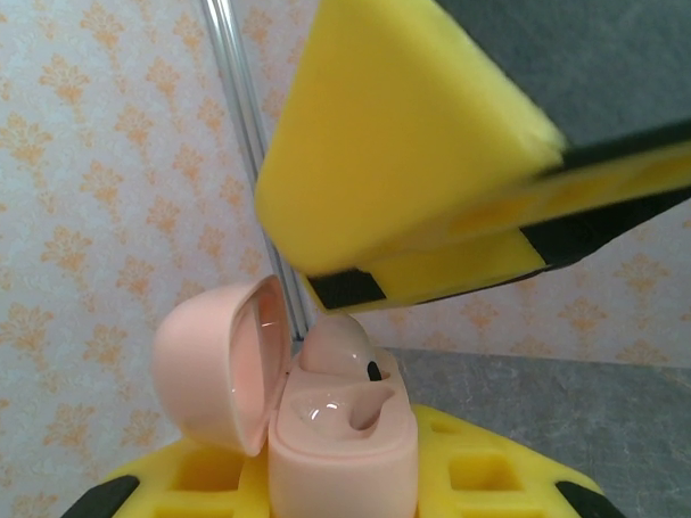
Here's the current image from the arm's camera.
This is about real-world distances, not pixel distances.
- Q: distance between point (67, 173) and point (87, 225)?
- About 63 mm.
- Q: distance between point (14, 313) and point (386, 66)?
- About 544 mm.
- Q: distance between point (325, 198) and point (36, 506)?
- About 588 mm.
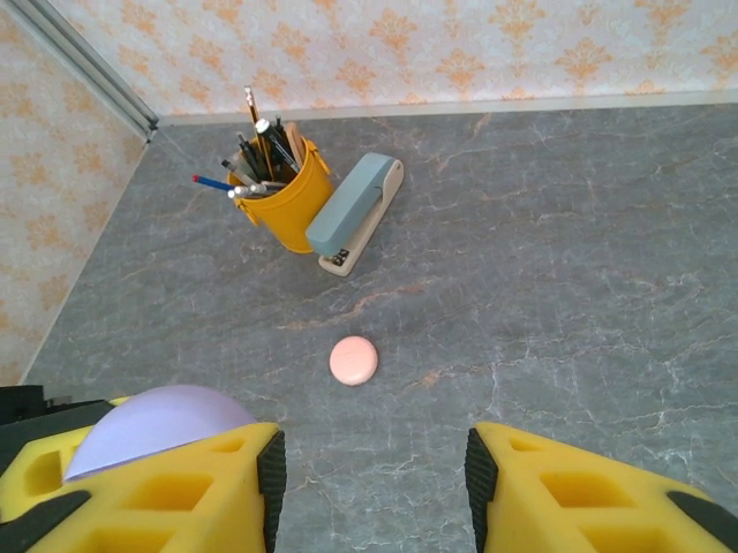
- Q: distance between point (293, 127) and point (168, 47)?
- About 343 mm.
- Q: distance between point (575, 88) and point (429, 176)?
- About 210 mm.
- Q: distance between point (230, 234) and point (394, 250)?
- About 236 mm.
